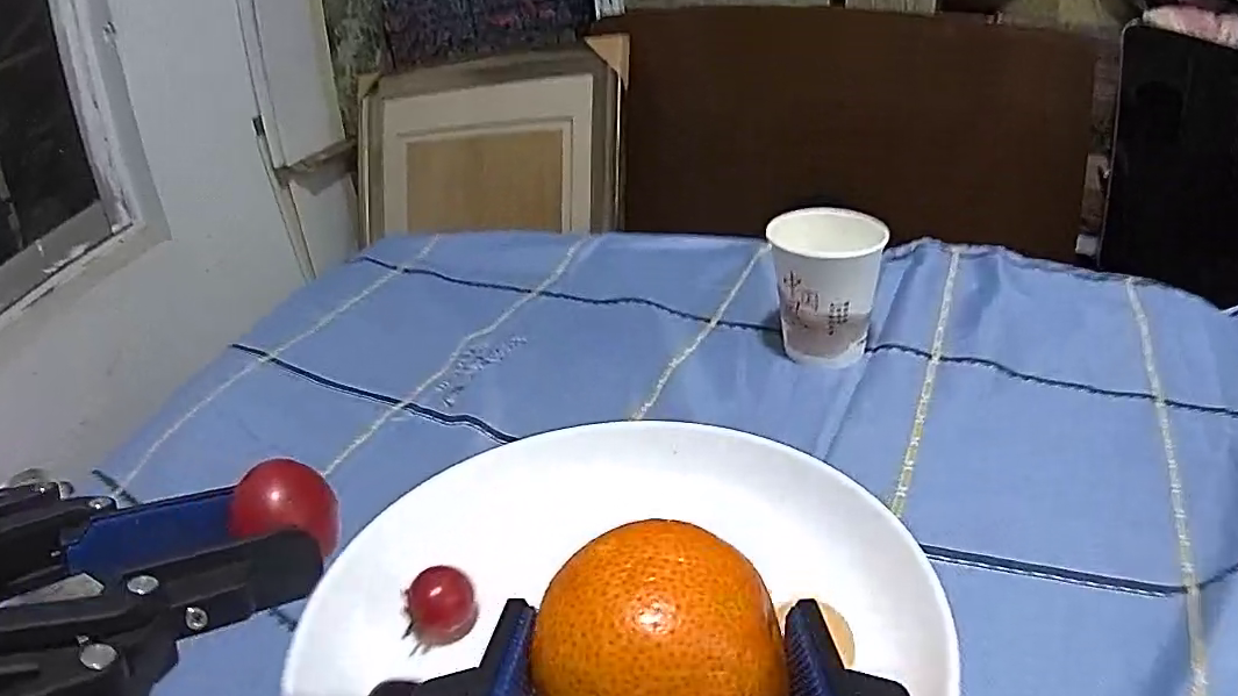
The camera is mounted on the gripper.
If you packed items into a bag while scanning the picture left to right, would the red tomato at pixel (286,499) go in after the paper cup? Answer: no
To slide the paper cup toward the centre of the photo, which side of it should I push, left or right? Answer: right
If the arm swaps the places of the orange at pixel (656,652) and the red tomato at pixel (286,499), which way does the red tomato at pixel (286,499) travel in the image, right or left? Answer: right
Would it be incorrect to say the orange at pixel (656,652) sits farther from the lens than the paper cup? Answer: yes
